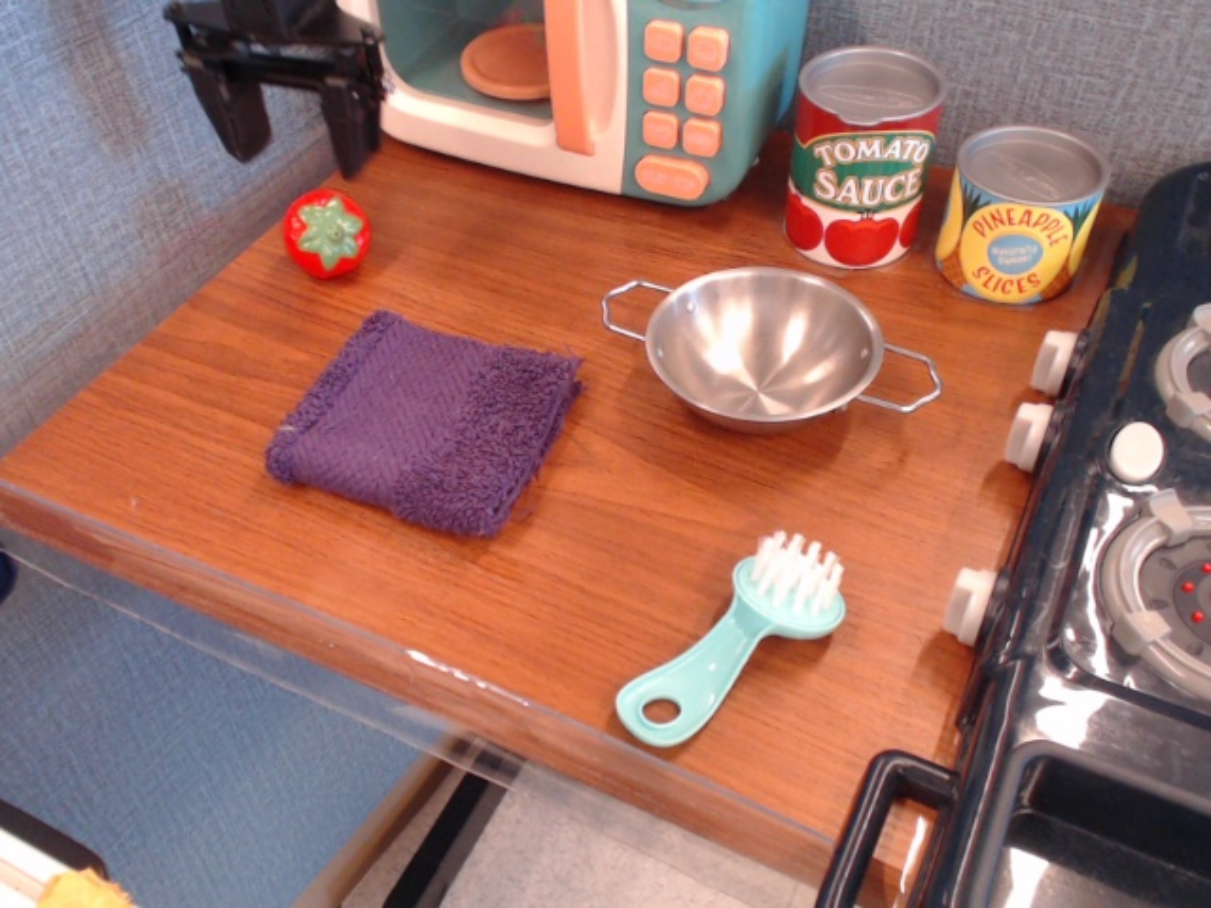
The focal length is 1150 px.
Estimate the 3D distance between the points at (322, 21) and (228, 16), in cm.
3.8
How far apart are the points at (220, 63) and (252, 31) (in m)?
0.033
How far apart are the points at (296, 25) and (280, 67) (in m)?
0.022
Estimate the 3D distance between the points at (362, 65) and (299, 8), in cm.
3.3
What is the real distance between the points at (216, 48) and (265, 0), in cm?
5.1
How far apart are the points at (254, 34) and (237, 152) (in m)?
0.065
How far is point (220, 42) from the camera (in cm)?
50.2
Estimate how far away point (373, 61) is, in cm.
47.7
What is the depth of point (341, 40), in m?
0.468
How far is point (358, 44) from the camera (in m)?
0.467
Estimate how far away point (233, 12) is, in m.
0.471
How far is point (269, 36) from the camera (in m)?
0.473
